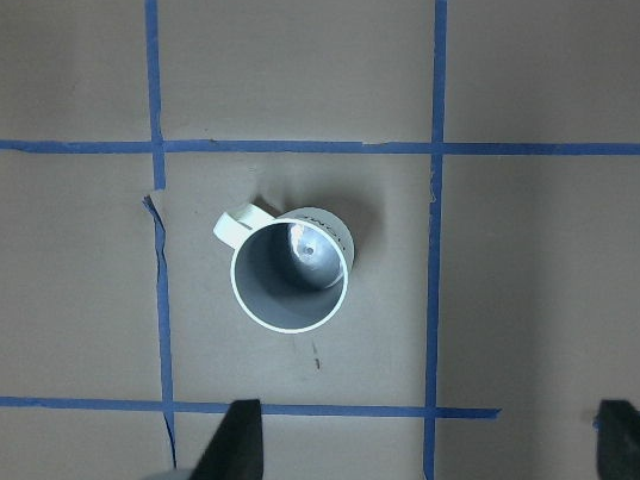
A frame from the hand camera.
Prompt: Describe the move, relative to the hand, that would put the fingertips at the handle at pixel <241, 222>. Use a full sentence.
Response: The fingertips will meet the handle at pixel <241, 222> after a gripper-frame move of 129 millimetres left, 19 millimetres up and 289 millimetres forward.

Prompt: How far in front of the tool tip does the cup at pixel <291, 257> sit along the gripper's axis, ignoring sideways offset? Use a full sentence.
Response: The approach depth from the fingertips to the cup at pixel <291, 257> is about 328 millimetres.

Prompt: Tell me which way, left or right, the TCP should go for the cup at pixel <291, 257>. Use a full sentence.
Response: The lateral correction needed for the cup at pixel <291, 257> is to the left.

